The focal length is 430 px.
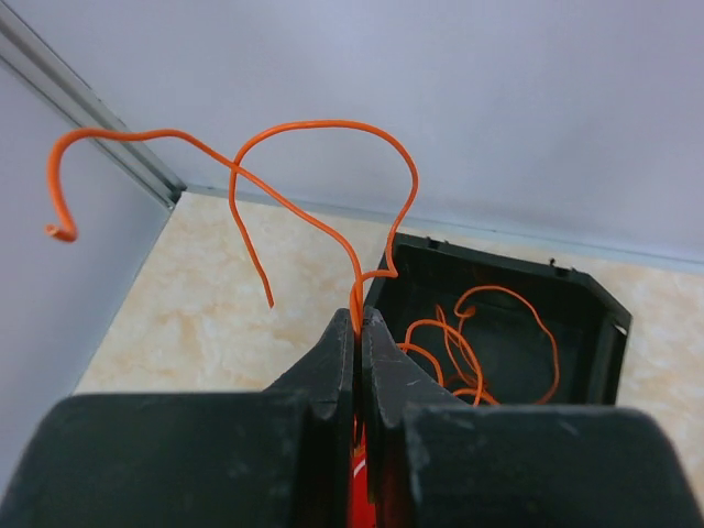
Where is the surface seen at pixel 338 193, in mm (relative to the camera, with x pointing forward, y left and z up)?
(447, 20, 74)

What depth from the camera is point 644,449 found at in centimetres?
3.1

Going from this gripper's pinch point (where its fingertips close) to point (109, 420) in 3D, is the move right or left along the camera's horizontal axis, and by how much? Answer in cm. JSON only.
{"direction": "left", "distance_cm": 2.0}

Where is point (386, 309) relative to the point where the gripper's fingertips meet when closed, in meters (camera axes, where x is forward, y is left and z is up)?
(0.185, -0.021, -0.016)

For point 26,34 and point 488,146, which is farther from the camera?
point 26,34

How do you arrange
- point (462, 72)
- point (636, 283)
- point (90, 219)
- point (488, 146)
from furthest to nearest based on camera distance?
point (90, 219)
point (636, 283)
point (488, 146)
point (462, 72)

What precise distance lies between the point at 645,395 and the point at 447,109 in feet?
0.827

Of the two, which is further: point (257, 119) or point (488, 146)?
point (257, 119)

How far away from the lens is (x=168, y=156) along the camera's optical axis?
49.6 cm

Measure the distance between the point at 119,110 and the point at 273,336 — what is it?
285 mm

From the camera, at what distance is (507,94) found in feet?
0.885

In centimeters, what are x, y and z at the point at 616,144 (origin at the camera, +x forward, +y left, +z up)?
(27.7, -16.9, 7.8)

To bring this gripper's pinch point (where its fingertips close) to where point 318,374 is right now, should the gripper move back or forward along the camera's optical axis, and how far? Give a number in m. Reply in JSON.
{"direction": "back", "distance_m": 0.061}

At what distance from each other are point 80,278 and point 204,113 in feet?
0.794

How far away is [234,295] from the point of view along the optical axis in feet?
1.443

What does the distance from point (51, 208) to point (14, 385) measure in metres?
0.184

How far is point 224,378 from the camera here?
401 mm

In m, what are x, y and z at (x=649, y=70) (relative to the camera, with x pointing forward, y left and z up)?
(0.227, -0.156, 0.104)

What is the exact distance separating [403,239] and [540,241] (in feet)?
0.476

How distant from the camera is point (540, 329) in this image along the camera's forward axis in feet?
1.133

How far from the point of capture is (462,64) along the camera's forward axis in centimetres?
26.2

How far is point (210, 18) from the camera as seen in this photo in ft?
0.965

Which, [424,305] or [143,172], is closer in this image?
[424,305]

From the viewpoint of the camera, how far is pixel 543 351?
33.8cm

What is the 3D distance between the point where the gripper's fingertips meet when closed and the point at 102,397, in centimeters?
11.7

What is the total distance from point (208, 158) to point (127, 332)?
8.11 inches

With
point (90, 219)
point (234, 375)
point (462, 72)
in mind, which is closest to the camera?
point (462, 72)
